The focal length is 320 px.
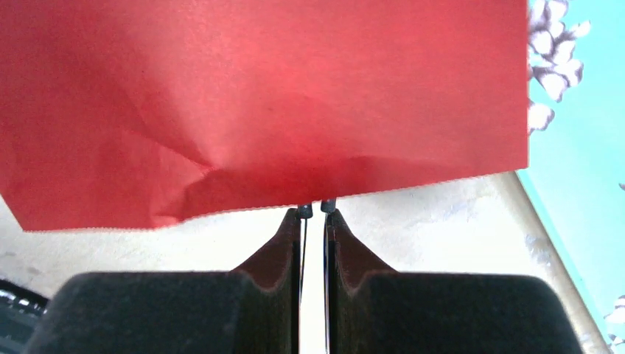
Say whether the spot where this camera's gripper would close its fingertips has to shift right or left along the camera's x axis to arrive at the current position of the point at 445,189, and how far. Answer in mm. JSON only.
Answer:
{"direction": "right", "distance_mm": 93}

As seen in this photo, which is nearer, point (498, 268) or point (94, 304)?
point (94, 304)

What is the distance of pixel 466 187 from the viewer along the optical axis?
22.9 centimetres

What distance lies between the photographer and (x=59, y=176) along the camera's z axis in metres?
0.142

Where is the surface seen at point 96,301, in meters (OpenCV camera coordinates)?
(-0.023, 0.012, 0.032)

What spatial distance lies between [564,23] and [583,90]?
46mm

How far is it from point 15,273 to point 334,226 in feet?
0.878

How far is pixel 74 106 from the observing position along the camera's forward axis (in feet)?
0.415

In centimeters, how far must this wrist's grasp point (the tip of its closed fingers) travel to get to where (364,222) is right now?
9.3

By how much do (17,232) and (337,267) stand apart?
26.4cm

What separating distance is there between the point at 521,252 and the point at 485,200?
5.9cm

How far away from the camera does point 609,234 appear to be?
9.55 inches

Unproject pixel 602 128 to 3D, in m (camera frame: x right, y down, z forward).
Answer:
(0.194, -0.036, 0.214)

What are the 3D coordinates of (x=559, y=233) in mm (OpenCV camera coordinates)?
(185, 40, 241)

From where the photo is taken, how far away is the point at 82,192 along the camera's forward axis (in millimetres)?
144

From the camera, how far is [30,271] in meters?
0.236

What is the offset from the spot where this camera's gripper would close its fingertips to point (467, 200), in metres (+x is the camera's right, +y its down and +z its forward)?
(0.111, -0.001, 0.083)

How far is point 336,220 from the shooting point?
12.6 cm

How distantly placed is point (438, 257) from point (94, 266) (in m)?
0.263

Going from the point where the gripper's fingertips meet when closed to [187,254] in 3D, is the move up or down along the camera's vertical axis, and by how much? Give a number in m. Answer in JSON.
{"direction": "down", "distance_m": 0.039}

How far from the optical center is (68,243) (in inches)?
9.04

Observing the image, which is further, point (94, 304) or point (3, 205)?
point (3, 205)

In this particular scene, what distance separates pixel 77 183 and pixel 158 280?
143mm

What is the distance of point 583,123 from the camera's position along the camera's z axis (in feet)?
0.697
